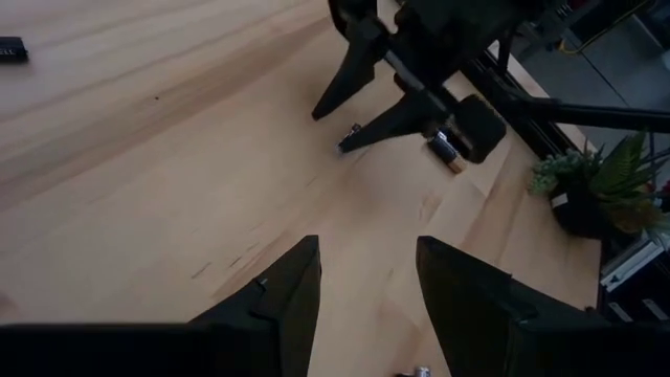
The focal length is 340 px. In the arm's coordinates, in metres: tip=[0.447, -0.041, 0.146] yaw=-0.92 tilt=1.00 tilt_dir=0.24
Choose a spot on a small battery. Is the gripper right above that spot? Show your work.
Small battery: pixel (19, 58)
Going straight down, the gripper lands at: (236, 318)
Gap right in the picture: about -0.159 m
Gap up in the picture: about 0.140 m
Picture right, in the arm's axes = (cos(yaw), sin(yaw)) = (cos(-0.92), sin(-0.92)) = (0.606, -0.796)
Picture up, in the arm's axes = (-sin(yaw), cos(yaw)) = (0.796, 0.606)
Move = gap right * picture right + gap up * picture up = -0.159 * (0.606, -0.796) + 0.140 * (0.796, 0.606) = (0.015, 0.211) m
Target = tip + move = (0.447, -0.041) + (0.015, 0.211) = (0.462, 0.170) m
Length of the move = sqrt(0.015^2 + 0.211^2) = 0.212 m
Lined up (within 0.02 m)? 0.212 >= 0.02, so no
